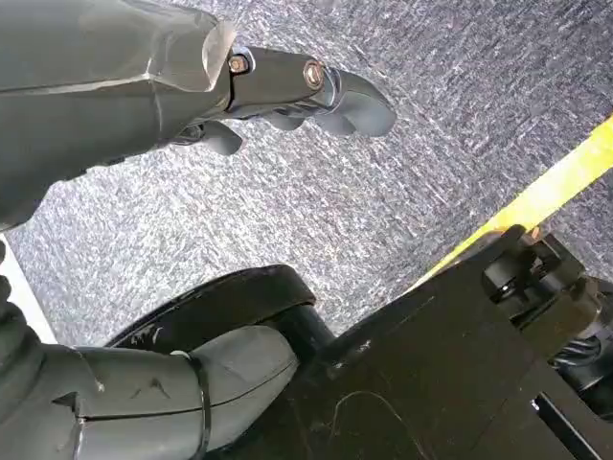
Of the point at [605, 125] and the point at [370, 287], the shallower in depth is the point at [605, 125].
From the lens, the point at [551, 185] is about 18 inches away.
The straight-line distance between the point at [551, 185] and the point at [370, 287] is 10 inches.
